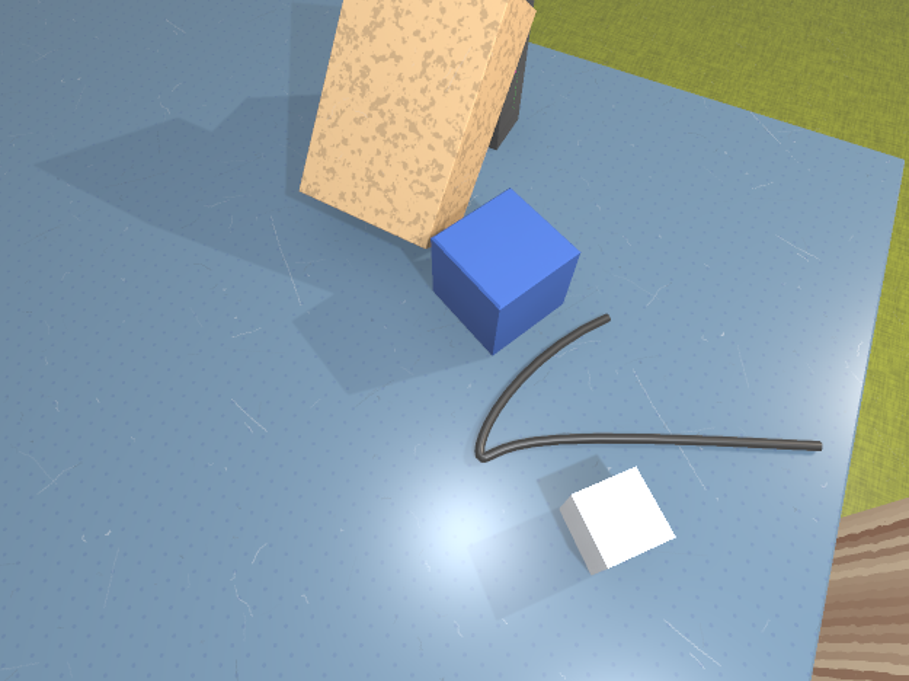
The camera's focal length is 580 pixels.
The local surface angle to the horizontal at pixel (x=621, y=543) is 0°.
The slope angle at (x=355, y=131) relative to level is 48°.
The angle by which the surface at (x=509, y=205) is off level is 0°.
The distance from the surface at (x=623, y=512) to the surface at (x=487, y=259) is 0.134 m.
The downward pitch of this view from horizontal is 63°.
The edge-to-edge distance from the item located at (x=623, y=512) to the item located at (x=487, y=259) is 0.088 m.
